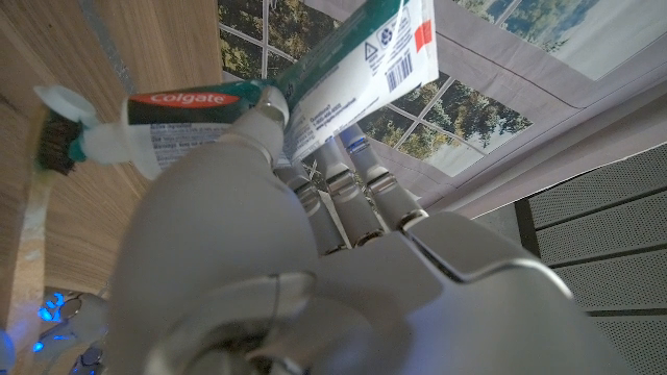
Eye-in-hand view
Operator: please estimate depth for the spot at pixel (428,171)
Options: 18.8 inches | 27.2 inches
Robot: 27.2 inches
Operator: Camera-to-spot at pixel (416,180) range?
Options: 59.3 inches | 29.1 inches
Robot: 29.1 inches
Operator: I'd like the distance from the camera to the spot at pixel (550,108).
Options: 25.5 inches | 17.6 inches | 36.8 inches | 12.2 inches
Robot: 17.6 inches
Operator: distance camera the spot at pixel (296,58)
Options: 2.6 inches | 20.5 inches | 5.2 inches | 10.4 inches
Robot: 20.5 inches
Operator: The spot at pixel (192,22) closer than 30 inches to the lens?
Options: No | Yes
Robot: Yes
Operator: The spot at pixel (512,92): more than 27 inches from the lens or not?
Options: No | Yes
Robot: No
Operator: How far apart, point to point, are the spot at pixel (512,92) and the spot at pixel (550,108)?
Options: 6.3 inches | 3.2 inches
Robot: 3.2 inches
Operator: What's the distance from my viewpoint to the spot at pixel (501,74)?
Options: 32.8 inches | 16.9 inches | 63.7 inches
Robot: 16.9 inches
